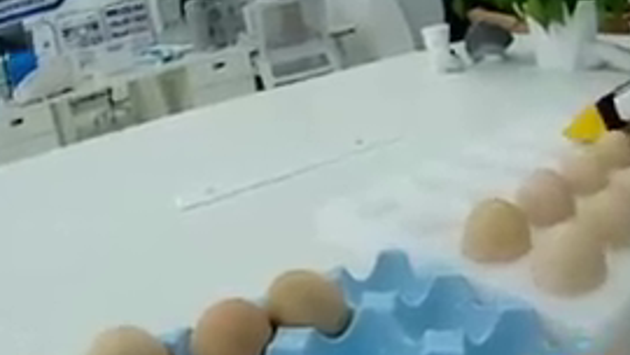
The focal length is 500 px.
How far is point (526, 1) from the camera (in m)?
0.77
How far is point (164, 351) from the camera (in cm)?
21.4
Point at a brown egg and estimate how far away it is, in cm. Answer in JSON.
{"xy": [234, 330], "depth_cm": 21.4}
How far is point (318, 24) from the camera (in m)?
3.44
